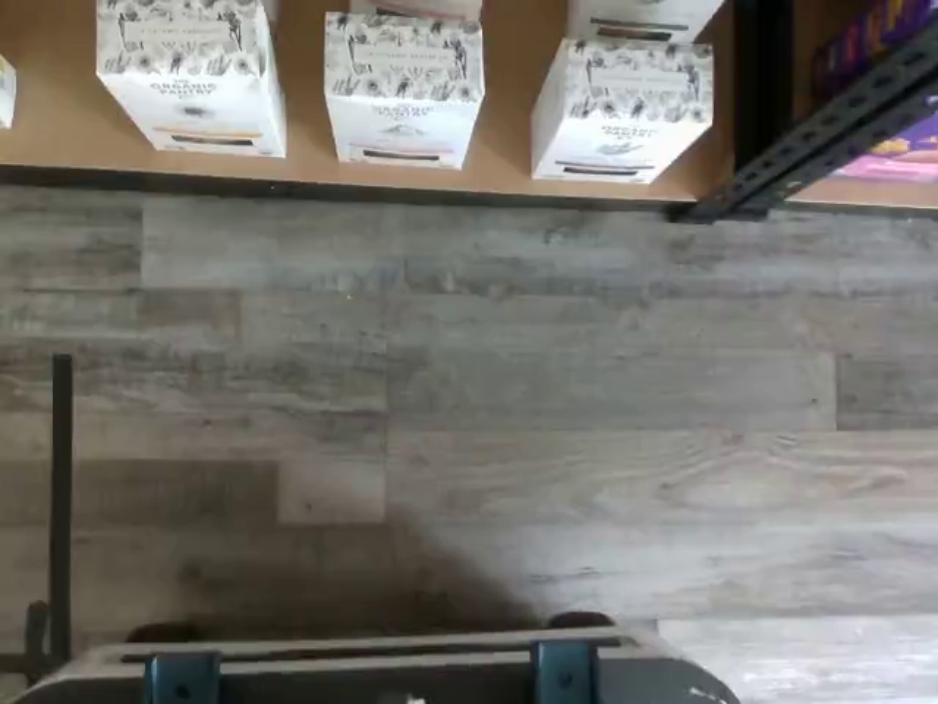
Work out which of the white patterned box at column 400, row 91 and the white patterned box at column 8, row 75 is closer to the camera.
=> the white patterned box at column 400, row 91
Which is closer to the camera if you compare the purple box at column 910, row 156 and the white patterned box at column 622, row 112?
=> the white patterned box
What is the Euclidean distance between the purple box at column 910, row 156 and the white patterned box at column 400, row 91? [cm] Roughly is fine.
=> 50 cm
